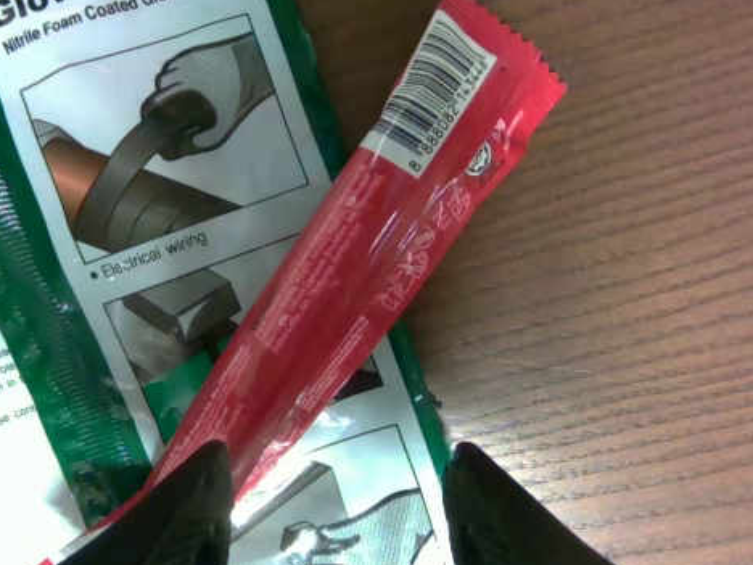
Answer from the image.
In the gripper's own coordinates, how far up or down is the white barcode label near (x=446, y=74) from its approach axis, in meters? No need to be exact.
Up by 0.06 m
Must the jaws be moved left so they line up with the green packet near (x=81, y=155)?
Yes
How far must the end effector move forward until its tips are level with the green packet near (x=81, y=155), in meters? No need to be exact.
0.04 m
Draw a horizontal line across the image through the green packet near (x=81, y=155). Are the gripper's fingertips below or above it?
Below
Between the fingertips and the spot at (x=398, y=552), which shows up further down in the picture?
The spot at (x=398, y=552)
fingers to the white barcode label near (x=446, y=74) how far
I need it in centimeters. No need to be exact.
8 cm
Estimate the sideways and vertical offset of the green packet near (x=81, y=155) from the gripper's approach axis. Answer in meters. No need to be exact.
Left by 0.05 m, then up by 0.05 m
